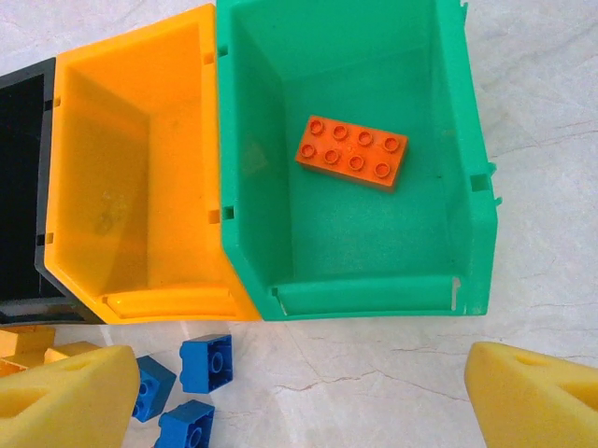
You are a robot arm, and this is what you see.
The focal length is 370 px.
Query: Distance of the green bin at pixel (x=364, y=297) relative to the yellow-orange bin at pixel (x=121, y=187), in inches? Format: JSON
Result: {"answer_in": 7.6}
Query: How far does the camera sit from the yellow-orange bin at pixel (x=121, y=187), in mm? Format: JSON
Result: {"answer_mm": 269}
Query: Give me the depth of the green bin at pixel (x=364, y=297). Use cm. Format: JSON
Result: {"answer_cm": 19.1}
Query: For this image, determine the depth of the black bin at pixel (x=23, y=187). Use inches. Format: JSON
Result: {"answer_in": 12.6}
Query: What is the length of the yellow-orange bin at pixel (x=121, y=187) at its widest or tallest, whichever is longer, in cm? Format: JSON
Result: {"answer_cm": 18.1}
